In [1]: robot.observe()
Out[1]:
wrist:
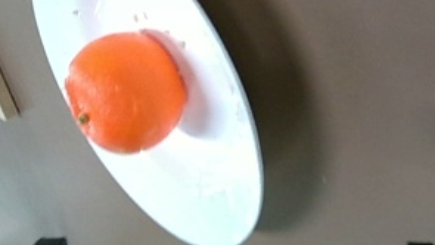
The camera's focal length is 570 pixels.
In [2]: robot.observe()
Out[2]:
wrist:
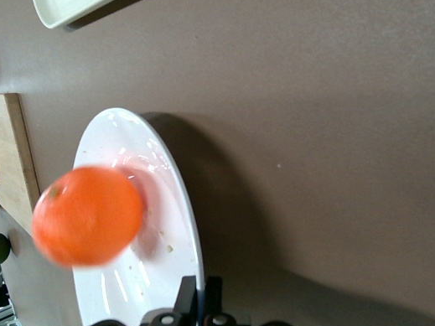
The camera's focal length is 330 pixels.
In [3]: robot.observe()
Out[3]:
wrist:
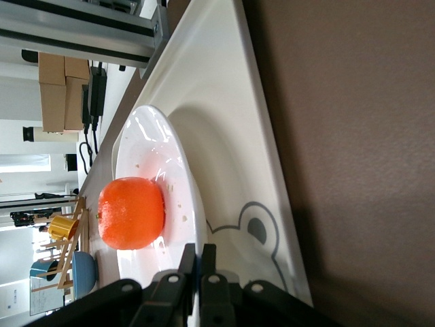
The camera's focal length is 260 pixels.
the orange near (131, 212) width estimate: 5.9 centimeters
